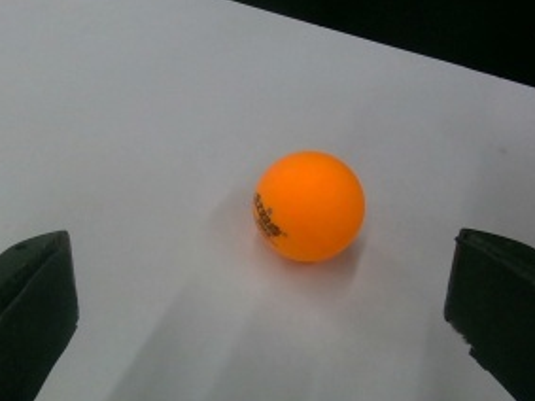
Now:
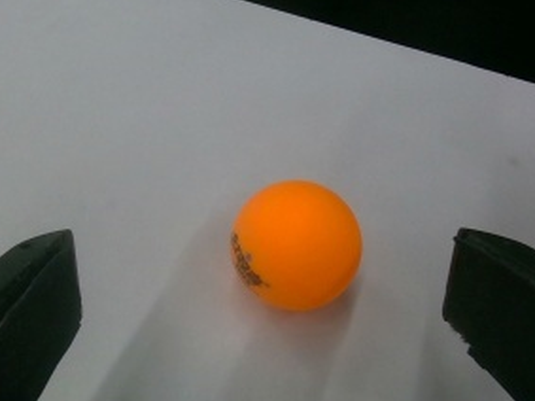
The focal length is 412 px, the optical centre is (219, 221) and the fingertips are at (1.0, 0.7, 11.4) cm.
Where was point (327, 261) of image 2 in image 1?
[337, 215]
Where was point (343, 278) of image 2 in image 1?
[350, 231]
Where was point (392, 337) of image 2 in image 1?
[392, 290]
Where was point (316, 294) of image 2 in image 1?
[327, 243]
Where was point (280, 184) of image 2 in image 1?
[297, 153]
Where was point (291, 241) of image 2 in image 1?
[306, 197]
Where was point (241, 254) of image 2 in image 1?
[262, 210]
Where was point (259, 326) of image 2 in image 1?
[275, 277]
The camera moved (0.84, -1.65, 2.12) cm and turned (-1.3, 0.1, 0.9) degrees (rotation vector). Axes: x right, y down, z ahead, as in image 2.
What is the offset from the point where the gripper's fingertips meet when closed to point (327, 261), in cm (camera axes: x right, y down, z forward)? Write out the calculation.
In image 1: (337, 215)
Lens distortion: small
With the camera's turn undone = (337, 215) rotated by (1.3, -0.1, -0.9) degrees = (336, 204)
Parallax in y = 204 - 261 = -57 px
Pixels from centre = 204 - 221 = -17 px
Depth = (focal length * move down - pixels from centre * move ahead) / parallax = (412 * (-1.65) - (-17) * 2.12) / (-57) = (-679.8 - (-36.04)) / (-57) = -643.76 / (-57) = 11.3 cm
Right of the camera = (x - centre x) * depth / focal length = (327 - 219) * 11.3 / 412 = 3.0 cm
Down from the camera = (y - centre y) * depth / focal length = (261 - 221) * 11.3 / 412 = 1.1 cm
Offset = (right, down, depth) - fingertips = (3.0, 1.1, 11.3) - (1.0, 0.7, 11.4) = (2.0, 0.4, -0.1) cm
If I closed now, would that point be between the fingertips? maybe
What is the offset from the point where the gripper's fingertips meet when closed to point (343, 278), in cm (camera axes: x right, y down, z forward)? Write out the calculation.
In image 1: (350, 231)
Lens distortion: small
With the camera's turn undone = (350, 231) rotated by (1.3, -0.1, -0.9) degrees = (349, 220)
Parallax in y = 220 - 278 = -58 px
Pixels from centre = 220 - 221 = -1 px
Depth = (focal length * move down - pixels from centre * move ahead) / parallax = (412 * (-1.65) - (-1) * 2.12) / (-58) = (-679.8 - (-2.12)) / (-58) = -677.68 / (-58) = 11.7 cm
Right of the camera = (x - centre x) * depth / focal length = (343 - 219) * 11.7 / 412 = 3.5 cm
Down from the camera = (y - centre y) * depth / focal length = (278 - 221) * 11.7 / 412 = 1.6 cm
Offset = (right, down, depth) - fingertips = (3.5, 1.6, 11.7) - (1.0, 0.7, 11.4) = (2.5, 0.9, 0.3) cm
If I closed now, would that point be between the fingertips? maybe
